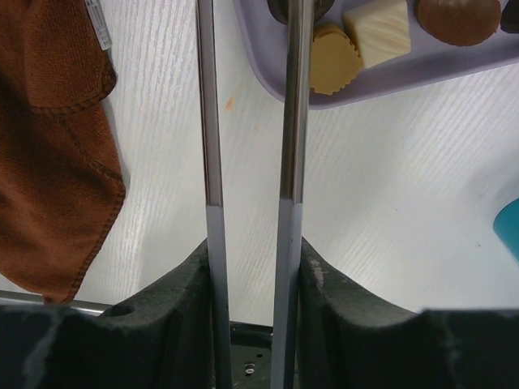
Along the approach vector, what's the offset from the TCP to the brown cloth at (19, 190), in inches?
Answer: about 1.5 inches
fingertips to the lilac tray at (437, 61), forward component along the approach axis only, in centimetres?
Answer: about 8.3 centimetres
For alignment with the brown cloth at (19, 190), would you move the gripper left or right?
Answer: left
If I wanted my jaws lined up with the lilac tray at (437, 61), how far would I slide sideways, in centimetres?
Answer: 9.2 centimetres to the right
